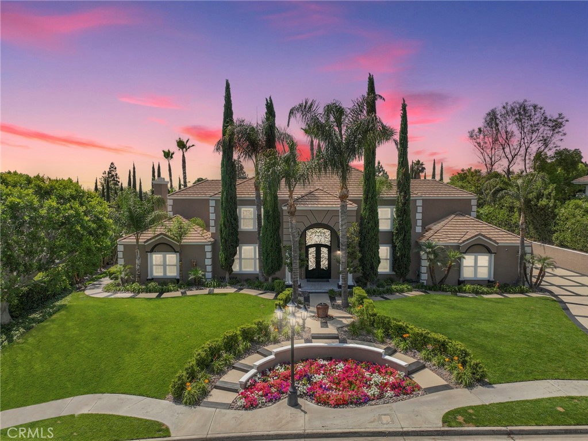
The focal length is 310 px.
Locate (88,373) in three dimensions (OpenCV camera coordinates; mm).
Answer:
(-7643, 5694, 11701)

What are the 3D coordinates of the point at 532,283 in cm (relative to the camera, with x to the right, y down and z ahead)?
(1612, 424, 2122)

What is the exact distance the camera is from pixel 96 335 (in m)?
14.5

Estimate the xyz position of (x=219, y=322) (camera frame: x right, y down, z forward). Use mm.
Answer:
(-3705, 5070, 15565)

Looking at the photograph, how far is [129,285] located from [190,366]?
1296 centimetres

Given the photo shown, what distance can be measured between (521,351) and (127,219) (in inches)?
885

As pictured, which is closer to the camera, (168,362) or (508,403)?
(508,403)

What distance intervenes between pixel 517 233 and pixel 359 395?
31.0m

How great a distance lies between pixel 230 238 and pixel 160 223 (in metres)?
5.09

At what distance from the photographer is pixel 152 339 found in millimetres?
13997

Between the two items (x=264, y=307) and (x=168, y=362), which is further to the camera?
(x=264, y=307)

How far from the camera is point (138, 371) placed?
1171 centimetres

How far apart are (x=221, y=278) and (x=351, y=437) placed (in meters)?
16.2

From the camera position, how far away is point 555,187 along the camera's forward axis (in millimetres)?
33011

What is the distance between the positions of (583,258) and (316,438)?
92.4 feet

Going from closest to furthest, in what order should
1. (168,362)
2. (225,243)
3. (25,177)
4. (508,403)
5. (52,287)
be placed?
(508,403) < (168,362) < (52,287) < (225,243) < (25,177)

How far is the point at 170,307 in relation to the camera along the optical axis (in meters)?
17.9

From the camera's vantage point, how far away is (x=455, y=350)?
11.7m

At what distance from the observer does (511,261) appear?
70.7 feet

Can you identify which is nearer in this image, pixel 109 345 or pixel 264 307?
pixel 109 345

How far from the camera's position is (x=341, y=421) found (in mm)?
9124

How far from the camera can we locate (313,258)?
23.5 m

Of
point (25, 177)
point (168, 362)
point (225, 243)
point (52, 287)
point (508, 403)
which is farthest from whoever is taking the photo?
point (25, 177)
